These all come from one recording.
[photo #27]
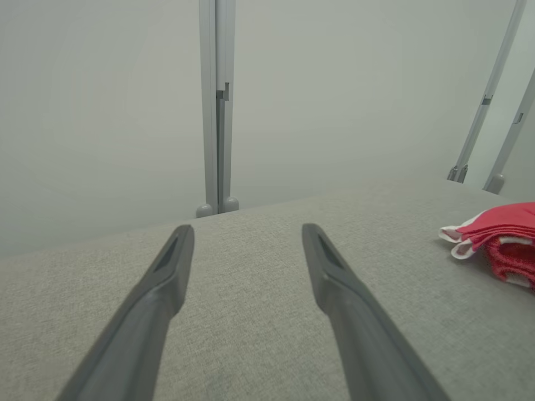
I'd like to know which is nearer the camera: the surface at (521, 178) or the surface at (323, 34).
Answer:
The surface at (323, 34).
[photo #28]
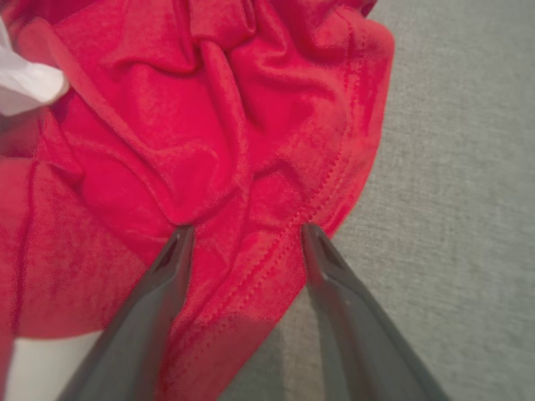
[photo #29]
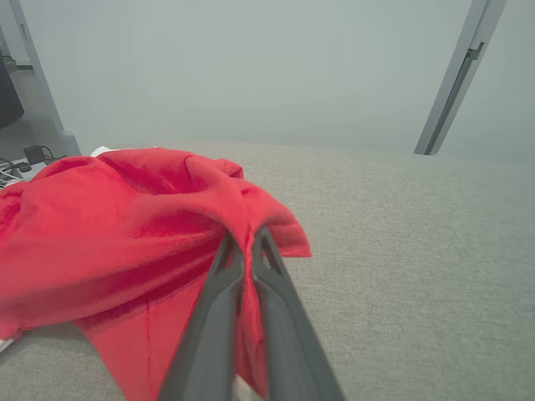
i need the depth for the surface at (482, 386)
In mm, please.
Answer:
161 millimeters.
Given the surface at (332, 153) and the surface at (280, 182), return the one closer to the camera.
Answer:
The surface at (280, 182).
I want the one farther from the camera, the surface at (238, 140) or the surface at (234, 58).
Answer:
The surface at (238, 140).
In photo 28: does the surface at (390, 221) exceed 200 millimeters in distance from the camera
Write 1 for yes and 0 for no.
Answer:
0
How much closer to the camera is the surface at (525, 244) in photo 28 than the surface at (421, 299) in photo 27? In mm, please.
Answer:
131 millimeters.
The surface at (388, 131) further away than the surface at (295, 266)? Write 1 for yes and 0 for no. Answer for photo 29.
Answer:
1
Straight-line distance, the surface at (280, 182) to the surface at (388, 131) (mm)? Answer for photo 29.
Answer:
501 millimeters.
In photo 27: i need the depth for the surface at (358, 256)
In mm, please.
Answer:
271 millimeters.
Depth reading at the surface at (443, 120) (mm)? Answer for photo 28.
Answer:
107 millimeters.
